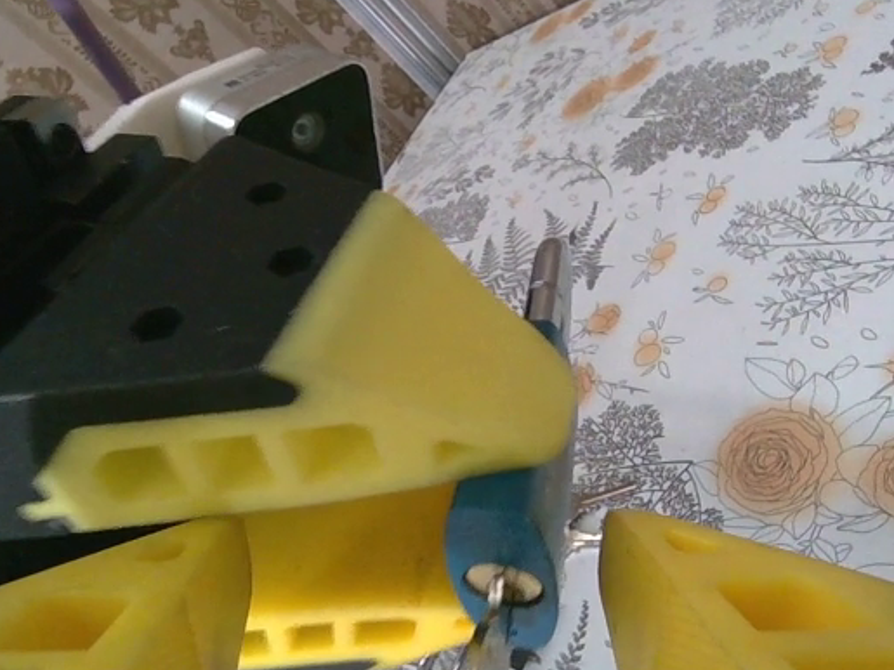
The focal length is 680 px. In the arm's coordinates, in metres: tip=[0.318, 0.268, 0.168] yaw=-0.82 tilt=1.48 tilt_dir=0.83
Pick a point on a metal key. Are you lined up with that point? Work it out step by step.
Metal key: pixel (485, 637)
Where the gripper would land, going straight down: (425, 547)
Gap right in the picture: about 0.004 m
Gap up in the picture: about -0.012 m
Picture right, in the arm's axes = (cos(yaw), sin(yaw)) = (cos(-0.82), sin(-0.82)) = (0.682, -0.731)
Picture up, in the arm's axes = (-sin(yaw), cos(yaw)) = (0.731, 0.682)
Move = gap right * picture right + gap up * picture up = 0.004 * (0.682, -0.731) + (-0.012) * (0.731, 0.682) = (-0.006, -0.011) m
Goal = tip + move = (0.318, 0.268) + (-0.006, -0.011) = (0.312, 0.257) m
Distance to move = sqrt((-0.006)^2 + (-0.011)^2) = 0.013 m
Lined up (within 0.02 m)? 0.013 < 0.02, so yes
